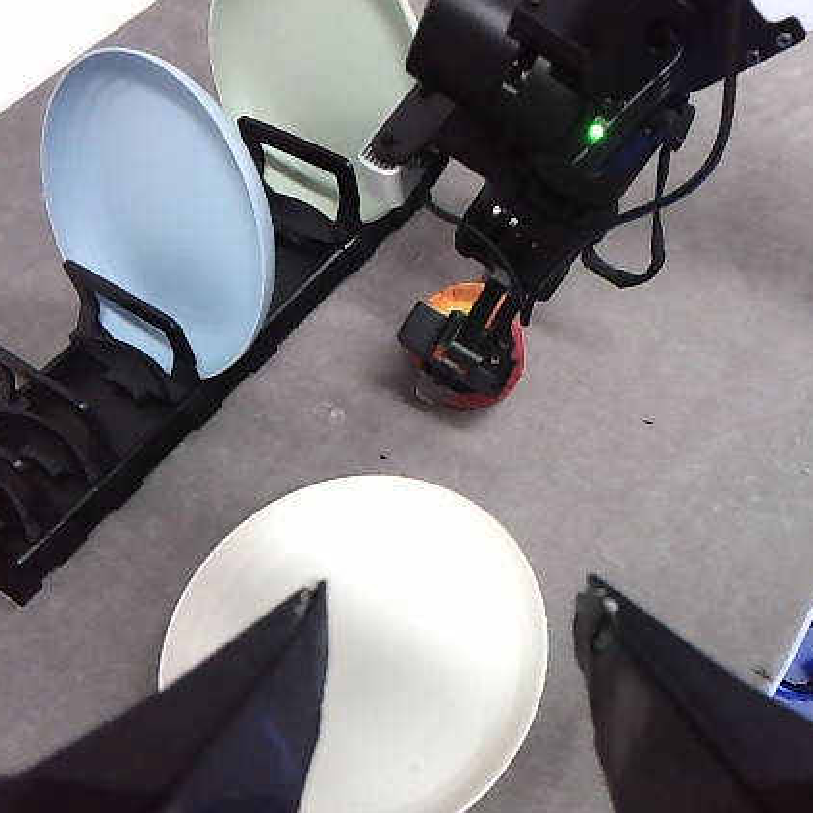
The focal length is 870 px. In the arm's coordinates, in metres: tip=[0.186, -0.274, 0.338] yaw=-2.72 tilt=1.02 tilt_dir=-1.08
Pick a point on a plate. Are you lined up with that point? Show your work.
Plate: pixel (436, 617)
Going straight down, the gripper lands: below the picture
Error right in the picture ~ -0.047 m
Error up in the picture ~ 0.155 m
Picture right, in the arm's axes = (cos(yaw), sin(yaw)) = (cos(-2.72), sin(-2.72)) = (-0.912, -0.409)
Picture up, in the arm's axes = (-sin(yaw), cos(yaw)) = (0.409, -0.912)
Move = error right * picture right + error up * picture up = -0.047 * (-0.912, -0.409) + 0.155 * (0.409, -0.912) = (0.106, -0.122) m
New position = tip + move = (0.186, -0.274) + (0.106, -0.122) = (0.292, -0.396) m
Length of the move = sqrt(0.106**2 + (-0.122)**2) = 0.162 m
Lined up (within 0.02 m)? 0.162 >= 0.02, so no
